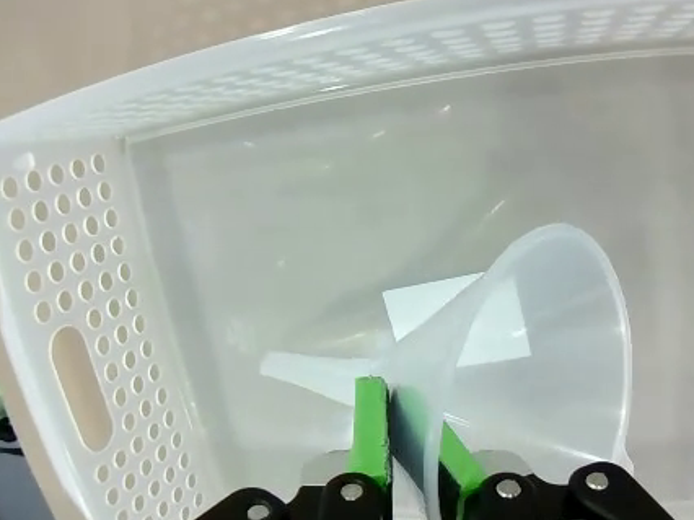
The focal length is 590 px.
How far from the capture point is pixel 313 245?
0.751ft

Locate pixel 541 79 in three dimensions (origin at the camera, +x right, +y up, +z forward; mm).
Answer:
(65, 61, 184)

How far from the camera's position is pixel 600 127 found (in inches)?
7.16

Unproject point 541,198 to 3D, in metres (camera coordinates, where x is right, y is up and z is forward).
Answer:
(0.067, 0.022, 0.195)

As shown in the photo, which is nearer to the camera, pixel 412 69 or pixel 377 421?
pixel 377 421

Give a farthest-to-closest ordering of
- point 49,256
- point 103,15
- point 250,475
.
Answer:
point 250,475, point 103,15, point 49,256

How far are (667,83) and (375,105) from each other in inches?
4.02

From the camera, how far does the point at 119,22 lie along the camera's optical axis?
22.9 centimetres

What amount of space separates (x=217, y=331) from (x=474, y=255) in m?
0.118

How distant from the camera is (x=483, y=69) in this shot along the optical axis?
0.619 feet

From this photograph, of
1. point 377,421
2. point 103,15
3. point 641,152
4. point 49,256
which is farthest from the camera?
point 103,15

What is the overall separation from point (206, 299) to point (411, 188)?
104 millimetres

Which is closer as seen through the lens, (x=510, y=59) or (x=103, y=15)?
(x=510, y=59)

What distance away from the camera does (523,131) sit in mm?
191

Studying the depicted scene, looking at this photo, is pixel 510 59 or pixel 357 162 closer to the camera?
pixel 510 59

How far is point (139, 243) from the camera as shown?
0.830 feet

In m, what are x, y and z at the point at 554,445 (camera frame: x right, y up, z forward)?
(0.079, -0.071, 0.208)

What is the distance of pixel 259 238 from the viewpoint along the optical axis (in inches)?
9.27

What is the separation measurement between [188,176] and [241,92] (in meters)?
0.066

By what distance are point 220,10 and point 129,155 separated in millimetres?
76

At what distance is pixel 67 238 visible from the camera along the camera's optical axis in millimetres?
215

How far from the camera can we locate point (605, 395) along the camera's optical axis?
200mm

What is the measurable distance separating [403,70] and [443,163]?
3.6cm
